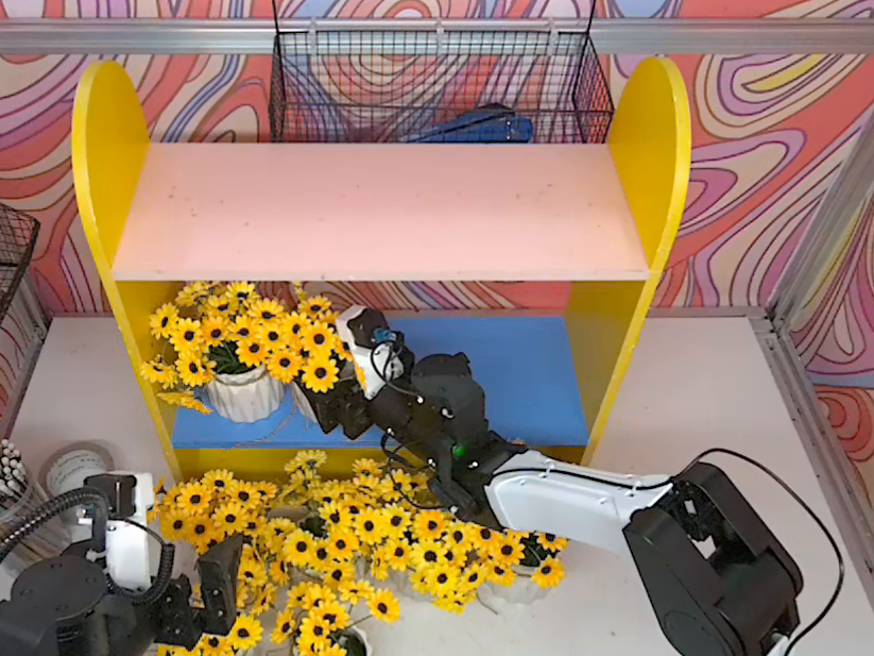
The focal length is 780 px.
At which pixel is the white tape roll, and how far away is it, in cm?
(67, 466), 102.0 cm
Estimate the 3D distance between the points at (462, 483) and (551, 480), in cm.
9.9
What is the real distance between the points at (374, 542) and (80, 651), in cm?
37.6
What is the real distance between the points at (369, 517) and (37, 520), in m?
0.422
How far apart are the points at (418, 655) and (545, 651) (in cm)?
14.5
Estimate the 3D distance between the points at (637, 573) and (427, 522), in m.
0.302
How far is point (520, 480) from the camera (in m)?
0.689
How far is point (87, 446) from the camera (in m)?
1.036
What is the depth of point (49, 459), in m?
1.010
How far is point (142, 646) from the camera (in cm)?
57.1
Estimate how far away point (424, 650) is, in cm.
89.2
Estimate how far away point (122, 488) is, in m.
0.566
